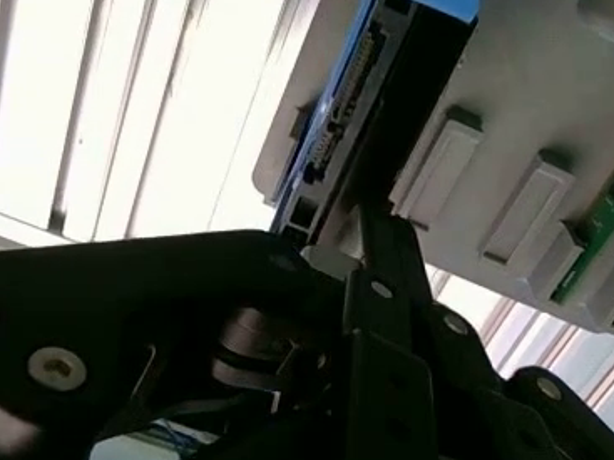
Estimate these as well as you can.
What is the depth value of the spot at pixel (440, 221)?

32.3 cm

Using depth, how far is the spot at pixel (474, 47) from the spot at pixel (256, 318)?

21.9 cm

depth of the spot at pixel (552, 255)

31.6 cm

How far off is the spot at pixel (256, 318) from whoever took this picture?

10.7 cm

